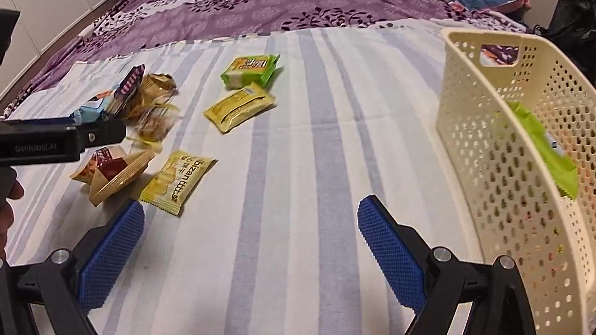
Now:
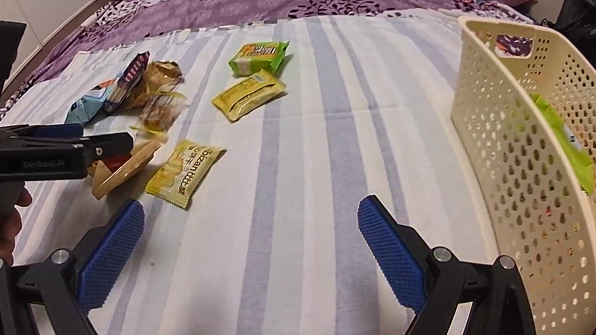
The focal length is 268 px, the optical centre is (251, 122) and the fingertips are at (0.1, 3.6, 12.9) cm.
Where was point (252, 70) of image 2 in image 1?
[243, 83]
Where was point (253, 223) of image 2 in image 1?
[241, 230]
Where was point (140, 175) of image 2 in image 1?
[135, 184]
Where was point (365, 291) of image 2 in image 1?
[348, 293]
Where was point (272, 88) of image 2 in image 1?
[262, 101]
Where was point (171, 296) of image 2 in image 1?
[163, 298]
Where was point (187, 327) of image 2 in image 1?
[178, 327]
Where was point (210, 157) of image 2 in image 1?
[201, 167]
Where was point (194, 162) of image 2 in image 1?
[186, 171]
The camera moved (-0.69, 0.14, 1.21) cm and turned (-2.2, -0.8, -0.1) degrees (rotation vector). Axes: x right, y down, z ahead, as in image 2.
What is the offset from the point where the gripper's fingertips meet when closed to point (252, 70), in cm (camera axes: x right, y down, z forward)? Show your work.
Same point in image 1: (243, 83)
Lens distortion: small
Without the rotation = (243, 83) rotated by (2.2, 0.8, 0.1) degrees = (247, 72)
Disparity in x = 247 - 252 = -5 px, too small to triangulate
Depth ≈ 34.7 cm
Right of the camera = (x - centre x) · depth / focal length = (252 - 251) · 34.7 / 268 = 0.1 cm
Down from the camera = (y - centre y) · depth / focal length = (70 - 122) · 34.7 / 268 = -6.7 cm
Offset = (right, down, depth) - fingertips = (0.1, -6.7, 34.7) - (0.1, 3.6, 12.9) = (0.0, -10.3, 21.8) cm
Would the fingertips close on that exact spot? no
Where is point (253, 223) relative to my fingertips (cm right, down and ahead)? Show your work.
Same point in image 1: (241, 230)
Lens distortion: small
Without the rotation = (241, 230) rotated by (2.2, 0.8, 0.1) degrees = (245, 218)
Disparity in x = 245 - 253 = -8 px, too small to triangulate
Depth ≈ 19.7 cm
Right of the camera ≈ 0.2 cm
Down from the camera ≈ 7.8 cm
Offset = (right, down, depth) - fingertips = (0.2, 7.8, 19.7) - (0.1, 3.6, 12.9) = (0.1, 4.2, 6.8) cm
Would the fingertips close on that exact spot? no
